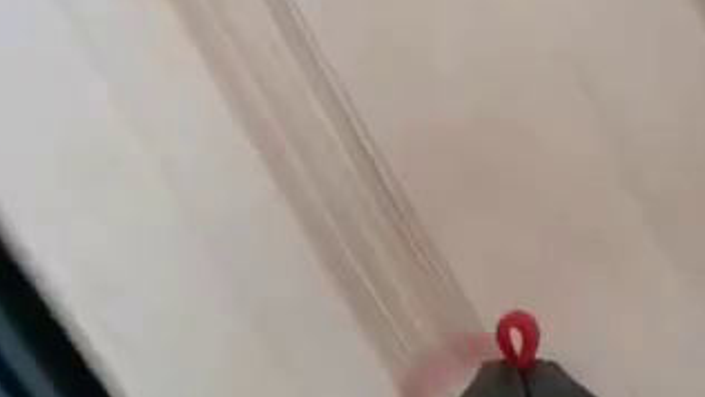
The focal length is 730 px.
Point (574,291) is at a depth of 161 mm.
The range from the camera to point (224,110) is 174 mm.
Measured point to point, point (574,291) and point (279,237) are 70 mm apart.
Looking through the camera, point (279,237) is about 177 mm away.
Between point (36,3) and point (645,72), the lens is nearest to point (645,72).
The depth of point (654,52) is 148 mm.
